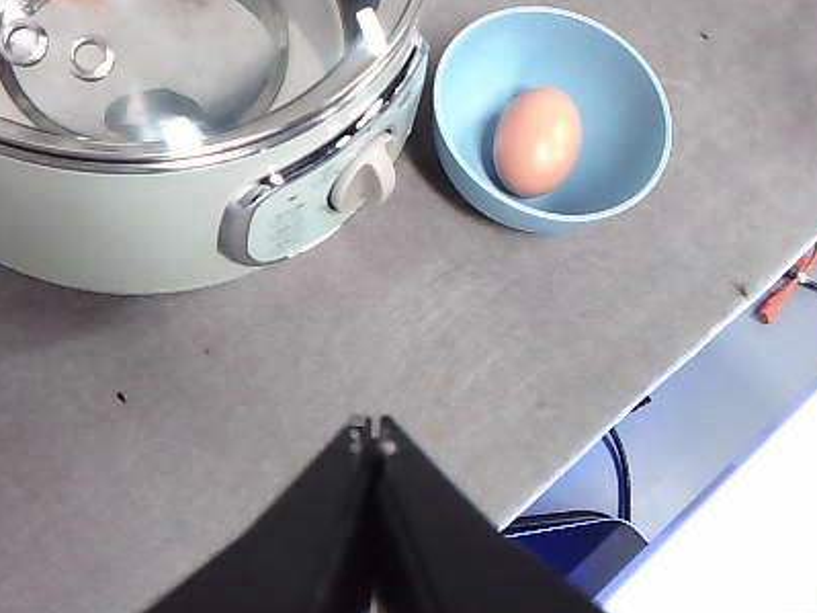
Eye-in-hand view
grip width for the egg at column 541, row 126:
4 centimeters
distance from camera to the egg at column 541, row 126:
47 centimeters
